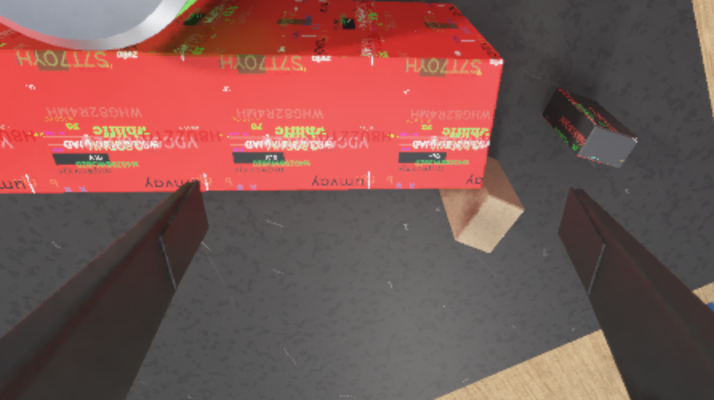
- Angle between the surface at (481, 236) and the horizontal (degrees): 0
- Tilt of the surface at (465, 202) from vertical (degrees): 0
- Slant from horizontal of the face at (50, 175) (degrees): 0
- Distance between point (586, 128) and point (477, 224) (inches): 2.9
